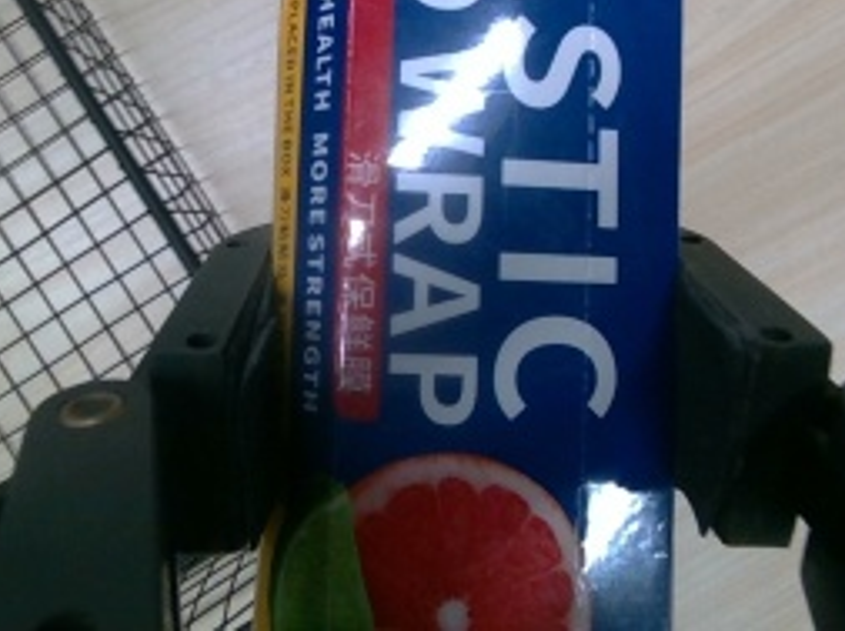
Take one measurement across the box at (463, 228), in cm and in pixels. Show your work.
True size ≈ 4.6 cm
Edge pixels: (275, 225), (675, 232)
Apparent size = √((675 − 275)² + (232 − 225)²) = 400 px
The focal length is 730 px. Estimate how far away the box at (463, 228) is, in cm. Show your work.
Distance from the camera = focal length × true size / apparent size = 730 × 4.6 / 400 = 8.4 cm
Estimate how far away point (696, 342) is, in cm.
7.9
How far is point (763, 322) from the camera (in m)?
0.073
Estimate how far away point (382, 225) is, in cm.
8.0
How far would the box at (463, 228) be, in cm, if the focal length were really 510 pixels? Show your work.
Distance from the camera = focal length × true size / apparent size = 510 × 4.6 / 400 = 5.9 cm
